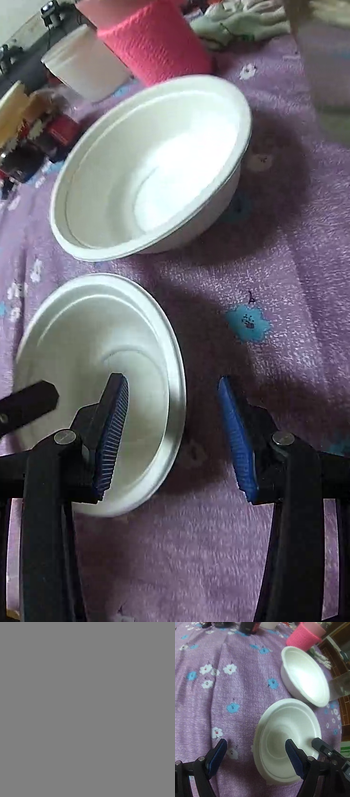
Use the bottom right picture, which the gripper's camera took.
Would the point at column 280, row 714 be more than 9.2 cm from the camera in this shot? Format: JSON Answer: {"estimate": true}
